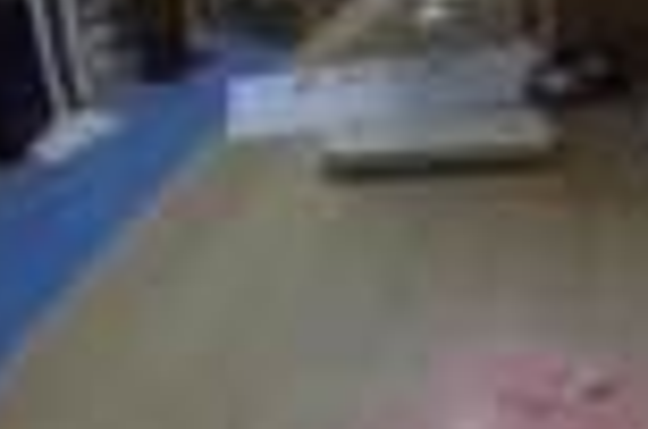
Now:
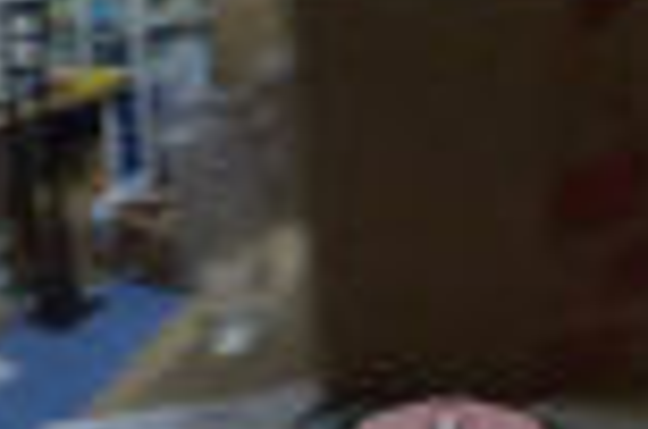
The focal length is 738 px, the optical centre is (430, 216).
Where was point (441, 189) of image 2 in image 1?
out of view
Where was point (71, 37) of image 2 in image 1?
out of view
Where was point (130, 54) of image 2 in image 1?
out of view
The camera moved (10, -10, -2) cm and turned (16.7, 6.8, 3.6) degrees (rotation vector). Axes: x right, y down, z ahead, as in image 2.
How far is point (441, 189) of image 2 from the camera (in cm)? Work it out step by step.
Same point in image 1: out of view, so can't triangulate
Estimated depth ≈ 48.2 cm
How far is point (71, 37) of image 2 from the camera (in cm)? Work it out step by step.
Same point in image 1: out of view, so can't triangulate
Estimated depth ≈ 306.9 cm
